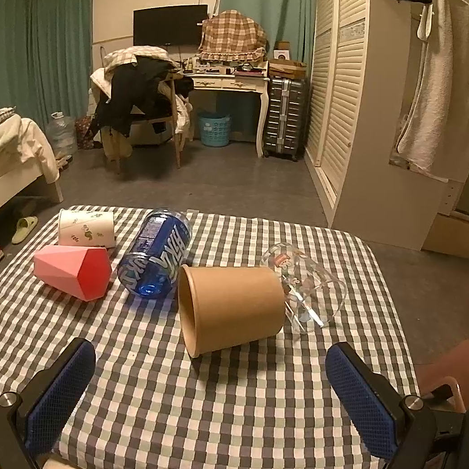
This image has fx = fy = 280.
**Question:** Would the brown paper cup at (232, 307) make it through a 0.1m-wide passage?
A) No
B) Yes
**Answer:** B

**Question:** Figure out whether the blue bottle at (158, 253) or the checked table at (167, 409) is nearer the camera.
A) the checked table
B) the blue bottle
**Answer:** A

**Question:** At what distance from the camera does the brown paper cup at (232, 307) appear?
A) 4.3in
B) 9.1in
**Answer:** B

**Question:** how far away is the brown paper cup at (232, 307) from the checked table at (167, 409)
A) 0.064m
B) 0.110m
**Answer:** B

